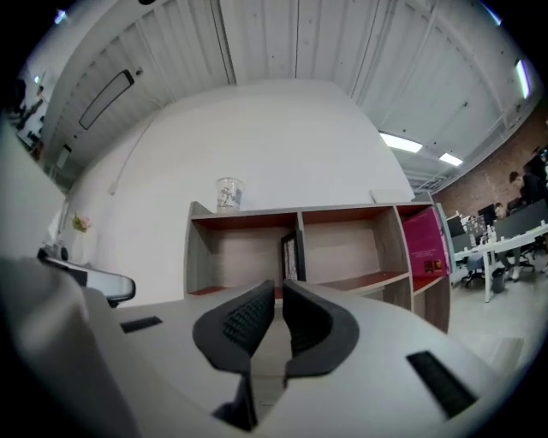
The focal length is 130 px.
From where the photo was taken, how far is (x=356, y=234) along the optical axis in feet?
1.399

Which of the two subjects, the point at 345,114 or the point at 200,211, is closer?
the point at 200,211

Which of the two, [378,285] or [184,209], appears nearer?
[378,285]

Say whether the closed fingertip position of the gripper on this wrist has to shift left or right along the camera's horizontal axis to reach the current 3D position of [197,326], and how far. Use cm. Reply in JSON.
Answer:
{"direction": "left", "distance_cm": 2.9}

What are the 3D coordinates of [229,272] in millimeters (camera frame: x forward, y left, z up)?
(406, 158, -183)

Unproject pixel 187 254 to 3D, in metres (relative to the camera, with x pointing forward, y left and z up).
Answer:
(0.304, 0.237, -0.098)

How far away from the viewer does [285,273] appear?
1.161 feet

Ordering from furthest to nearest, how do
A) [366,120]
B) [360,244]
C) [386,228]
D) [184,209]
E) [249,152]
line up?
[366,120] → [249,152] → [184,209] → [360,244] → [386,228]

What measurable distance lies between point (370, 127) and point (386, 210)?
0.716 meters

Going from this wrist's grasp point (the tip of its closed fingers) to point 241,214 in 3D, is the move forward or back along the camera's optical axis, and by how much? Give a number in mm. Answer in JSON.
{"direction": "forward", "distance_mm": 226}

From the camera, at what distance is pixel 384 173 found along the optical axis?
1.708ft

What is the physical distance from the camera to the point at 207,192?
0.519m

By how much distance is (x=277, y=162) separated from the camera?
21.66 inches

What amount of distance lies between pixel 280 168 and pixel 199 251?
0.443 m

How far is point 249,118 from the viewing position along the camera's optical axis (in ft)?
2.267

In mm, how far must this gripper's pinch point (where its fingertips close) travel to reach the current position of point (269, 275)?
322

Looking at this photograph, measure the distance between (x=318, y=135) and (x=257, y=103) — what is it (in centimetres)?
55.9

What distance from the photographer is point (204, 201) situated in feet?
1.658

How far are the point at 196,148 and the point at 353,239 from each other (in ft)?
2.937

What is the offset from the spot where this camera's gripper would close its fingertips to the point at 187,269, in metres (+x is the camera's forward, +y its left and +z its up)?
(0.184, 0.227, -0.081)

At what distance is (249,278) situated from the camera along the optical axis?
1.305ft

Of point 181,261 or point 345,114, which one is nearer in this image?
point 181,261

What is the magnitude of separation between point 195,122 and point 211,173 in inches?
23.31

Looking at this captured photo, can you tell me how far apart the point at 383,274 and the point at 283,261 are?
0.326 metres

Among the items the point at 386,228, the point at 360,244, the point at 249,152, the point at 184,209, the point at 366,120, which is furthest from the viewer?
the point at 366,120

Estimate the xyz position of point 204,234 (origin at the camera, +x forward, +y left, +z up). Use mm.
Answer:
(392, 234, -54)

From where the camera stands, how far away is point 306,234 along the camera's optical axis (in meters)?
0.434
